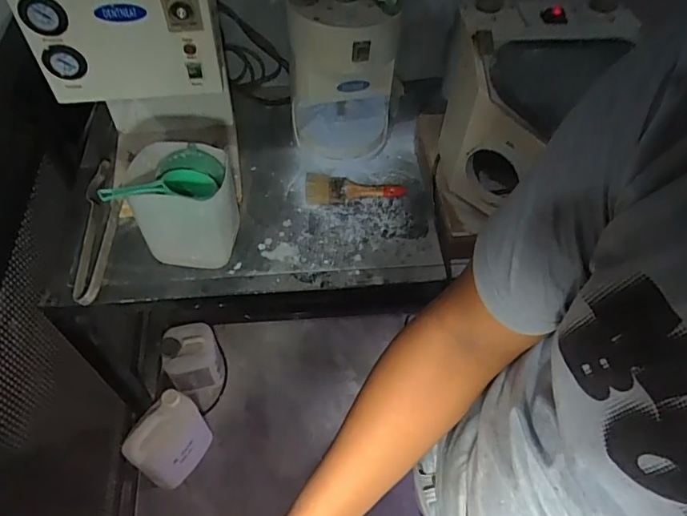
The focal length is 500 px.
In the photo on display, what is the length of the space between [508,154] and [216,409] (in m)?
1.084

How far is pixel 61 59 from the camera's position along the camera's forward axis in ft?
2.214

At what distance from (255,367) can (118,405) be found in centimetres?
41.5

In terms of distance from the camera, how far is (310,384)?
1.484 m

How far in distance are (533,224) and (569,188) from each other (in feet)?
0.132

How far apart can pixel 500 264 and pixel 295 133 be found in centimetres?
80.5

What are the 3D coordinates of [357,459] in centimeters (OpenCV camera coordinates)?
(1.3, 18.2, 45.2)

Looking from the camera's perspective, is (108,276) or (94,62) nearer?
(94,62)

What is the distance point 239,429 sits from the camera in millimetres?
1420

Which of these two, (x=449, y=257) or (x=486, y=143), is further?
(x=449, y=257)

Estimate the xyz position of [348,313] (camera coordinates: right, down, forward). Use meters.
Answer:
(0.015, 0.162, 1.459)

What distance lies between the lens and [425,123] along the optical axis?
99.4 centimetres

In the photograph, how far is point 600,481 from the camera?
0.980 ft

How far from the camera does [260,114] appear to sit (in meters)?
1.165

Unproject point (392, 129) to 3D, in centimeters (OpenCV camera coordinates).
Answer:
(11.2, -29.1, 113.2)

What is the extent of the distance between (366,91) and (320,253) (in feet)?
1.062

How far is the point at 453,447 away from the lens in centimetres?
49.8

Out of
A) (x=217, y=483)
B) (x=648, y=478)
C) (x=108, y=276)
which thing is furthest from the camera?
(x=217, y=483)

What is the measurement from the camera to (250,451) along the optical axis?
4.561 ft

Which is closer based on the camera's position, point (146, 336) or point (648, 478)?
point (648, 478)

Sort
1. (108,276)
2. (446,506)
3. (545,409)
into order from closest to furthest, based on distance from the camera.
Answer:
(545,409) < (446,506) < (108,276)

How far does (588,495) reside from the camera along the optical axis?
0.999 feet

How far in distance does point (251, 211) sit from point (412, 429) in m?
0.583
